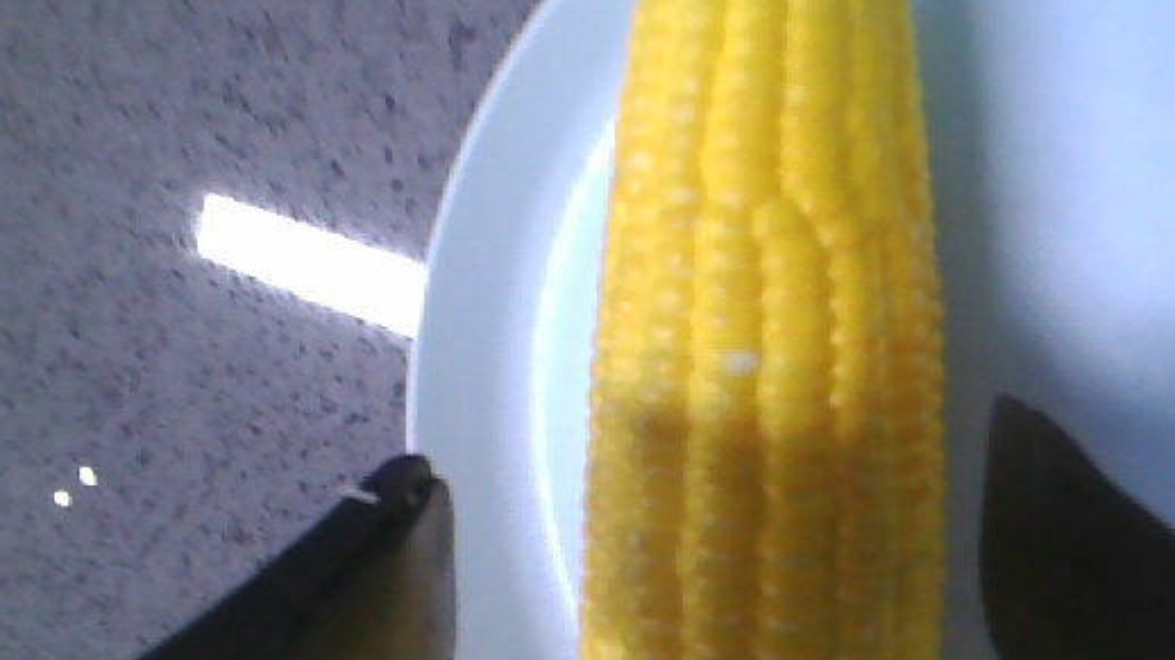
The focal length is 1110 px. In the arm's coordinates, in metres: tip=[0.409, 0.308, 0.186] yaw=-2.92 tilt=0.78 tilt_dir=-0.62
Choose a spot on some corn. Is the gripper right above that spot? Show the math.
Corn: pixel (765, 470)
Going straight down, the gripper lands at: (814, 518)
Offset right in the image ≈ -0.005 m
Offset up in the image ≈ 0.005 m
Image right, in the arm's axes = (cos(yaw), sin(yaw)) = (cos(-2.92), sin(-2.92)) = (-0.976, -0.220)
Image up, in the arm's axes = (-sin(yaw), cos(yaw)) = (0.220, -0.976)
Move = offset right × image right + offset up × image up = -0.005 × (-0.976, -0.220) + 0.005 × (0.220, -0.976) = (0.006, -0.004) m
New position = tip + move = (0.409, 0.308) + (0.006, -0.004) = (0.415, 0.304) m
Distance to move = √(0.006² + (-0.004)²) = 0.007 m
Lined up (within 0.02 m)? 0.007 < 0.02, so yes
